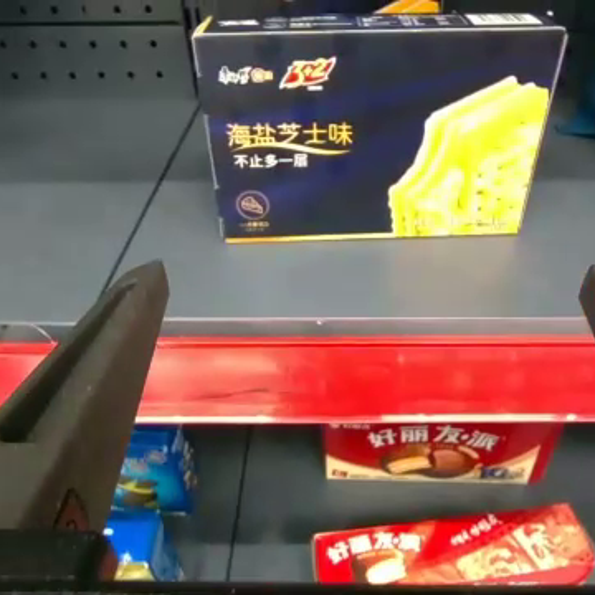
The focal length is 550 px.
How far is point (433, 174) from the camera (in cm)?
29.2
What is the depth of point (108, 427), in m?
0.090
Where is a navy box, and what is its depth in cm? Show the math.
Position in the image: (376, 123)
Edge pixels: (204, 128), (548, 118)
Size in the image = sqrt((548 - 204)**2 + (128 - 118)**2) = 344 px
Real size ~ 17.9 cm
Distance from the camera = focal length * real size / size in the image = 550 * 17.9 / 344 = 28.6 cm
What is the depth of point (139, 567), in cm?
46.0
